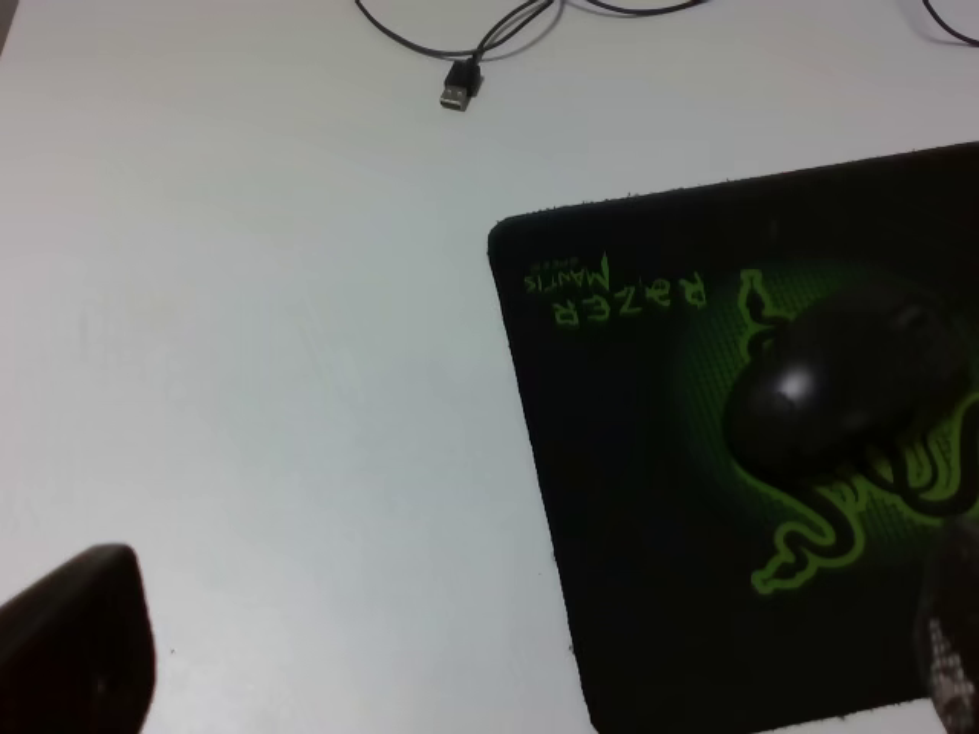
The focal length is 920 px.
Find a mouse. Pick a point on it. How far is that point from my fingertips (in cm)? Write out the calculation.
Where the fingertips would meet: at (524, 597), depth ≈ 12.4 cm
Mouse: at (834, 384), depth ≈ 35.7 cm
Forward = object depth − fingertip depth = 35.7 − 12.4 = 23.3 cm
Right of the fingertips ≈ 12.5 cm
Down from the fingertips ≈ -2.5 cm
Straight-line distance = √(forward² + right² + down²) = √(23.3² + 12.5² + (-2.5)²) = 26.6 cm
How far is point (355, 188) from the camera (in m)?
0.47
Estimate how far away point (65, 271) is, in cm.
44.5
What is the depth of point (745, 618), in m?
0.35
